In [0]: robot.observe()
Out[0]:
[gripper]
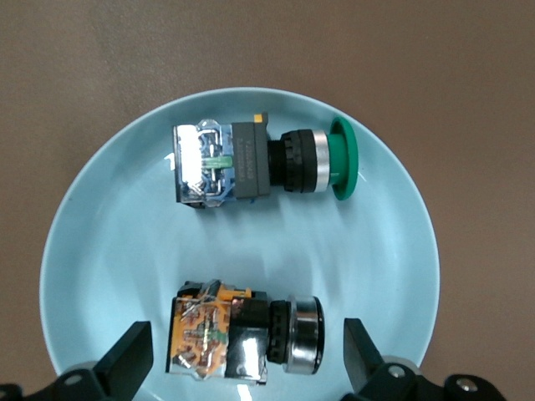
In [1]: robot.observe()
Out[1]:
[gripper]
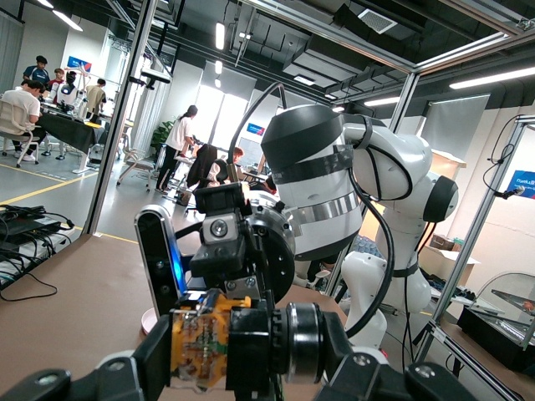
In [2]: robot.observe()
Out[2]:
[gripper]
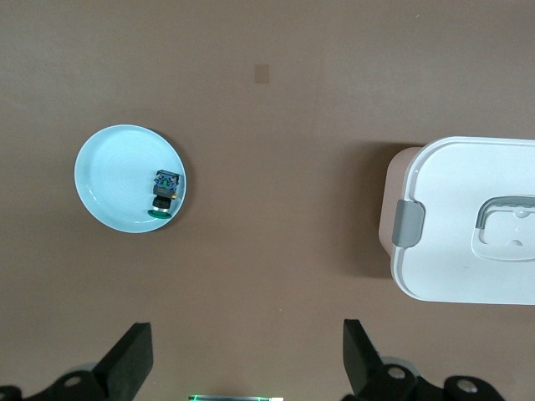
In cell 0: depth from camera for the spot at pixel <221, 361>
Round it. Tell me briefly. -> Around 14 centimetres.
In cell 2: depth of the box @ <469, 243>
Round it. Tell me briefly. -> The camera is 45 centimetres from the box @ <469, 243>.
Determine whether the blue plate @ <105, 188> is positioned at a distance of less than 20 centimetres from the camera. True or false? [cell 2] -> False.
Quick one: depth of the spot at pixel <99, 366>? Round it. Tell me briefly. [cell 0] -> That's 11 centimetres.
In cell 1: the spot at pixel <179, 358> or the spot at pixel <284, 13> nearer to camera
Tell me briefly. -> Going with the spot at pixel <179, 358>.
